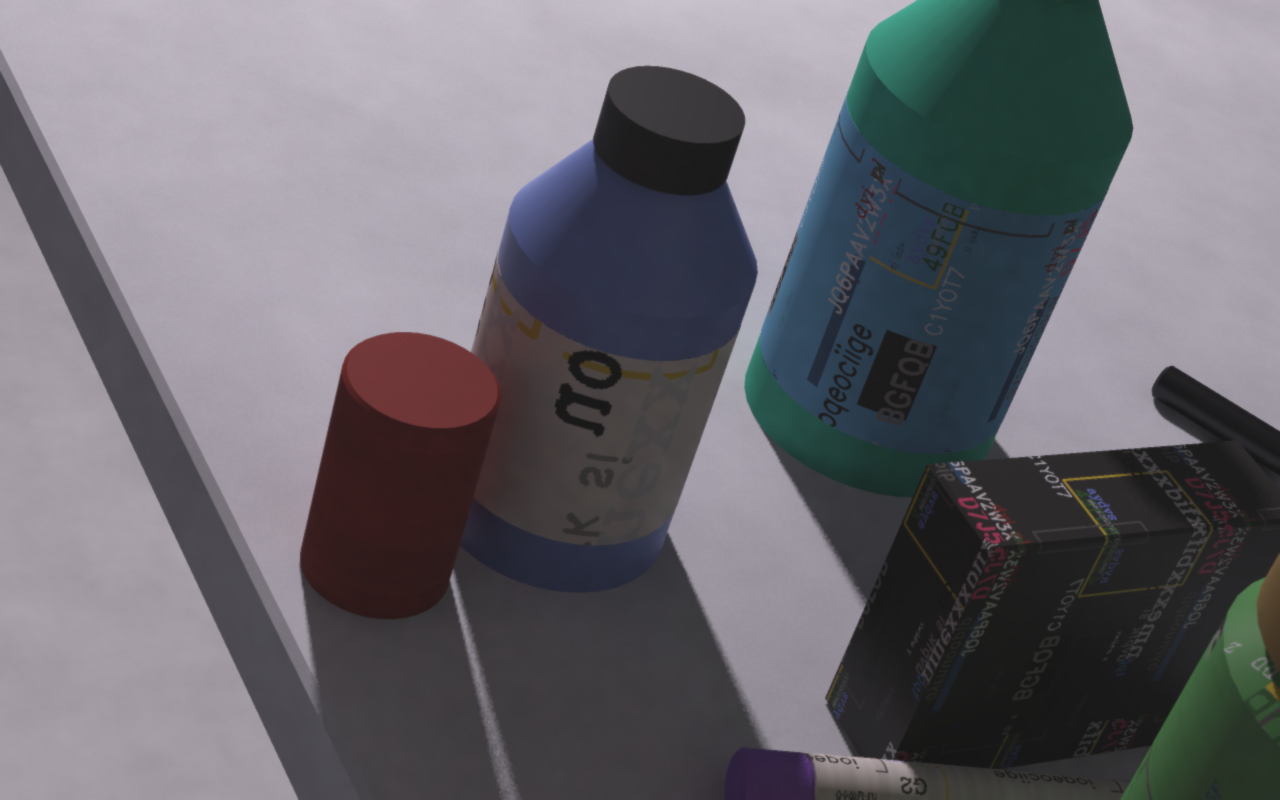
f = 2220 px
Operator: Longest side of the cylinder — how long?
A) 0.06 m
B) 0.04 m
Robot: A)
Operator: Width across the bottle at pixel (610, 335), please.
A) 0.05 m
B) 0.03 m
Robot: A)
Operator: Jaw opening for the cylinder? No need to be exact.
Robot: 0.03 m
